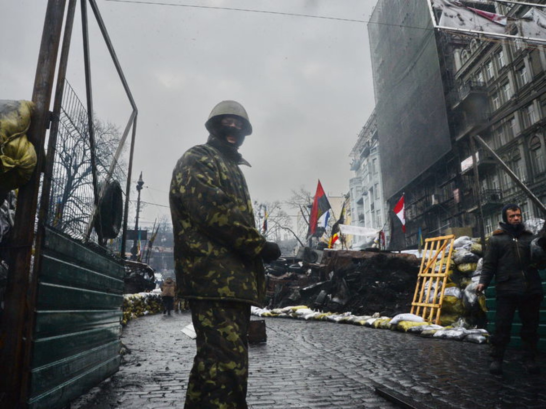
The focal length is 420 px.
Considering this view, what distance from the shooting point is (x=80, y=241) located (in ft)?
11.4

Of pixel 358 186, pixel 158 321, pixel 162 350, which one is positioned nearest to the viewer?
pixel 162 350

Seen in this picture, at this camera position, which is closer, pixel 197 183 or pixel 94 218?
pixel 197 183

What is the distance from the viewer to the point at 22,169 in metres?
2.63

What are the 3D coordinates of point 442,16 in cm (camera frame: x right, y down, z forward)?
(495, -548, 1219)

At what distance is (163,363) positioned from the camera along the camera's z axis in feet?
18.3

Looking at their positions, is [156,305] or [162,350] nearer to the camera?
[162,350]

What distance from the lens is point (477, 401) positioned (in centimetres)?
340

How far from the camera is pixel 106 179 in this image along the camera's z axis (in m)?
4.52

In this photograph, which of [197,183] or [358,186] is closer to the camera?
[197,183]

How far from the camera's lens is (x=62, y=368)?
2955 mm

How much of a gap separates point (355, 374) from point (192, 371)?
2.96 meters

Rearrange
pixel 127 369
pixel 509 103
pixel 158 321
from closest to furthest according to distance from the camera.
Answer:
pixel 127 369
pixel 158 321
pixel 509 103

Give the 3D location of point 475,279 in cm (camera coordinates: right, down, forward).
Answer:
(437, 161, 902)

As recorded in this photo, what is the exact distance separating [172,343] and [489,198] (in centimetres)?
2931

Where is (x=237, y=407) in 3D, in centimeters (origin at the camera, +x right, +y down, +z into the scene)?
(-18, 103, 212)

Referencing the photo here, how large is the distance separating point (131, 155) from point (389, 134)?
129ft

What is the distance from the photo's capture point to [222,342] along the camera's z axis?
85.5 inches

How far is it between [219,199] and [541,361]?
5046 millimetres

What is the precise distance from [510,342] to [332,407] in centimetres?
449

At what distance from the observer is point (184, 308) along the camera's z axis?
2331 centimetres

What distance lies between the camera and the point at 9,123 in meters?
2.58

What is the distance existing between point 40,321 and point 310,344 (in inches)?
217
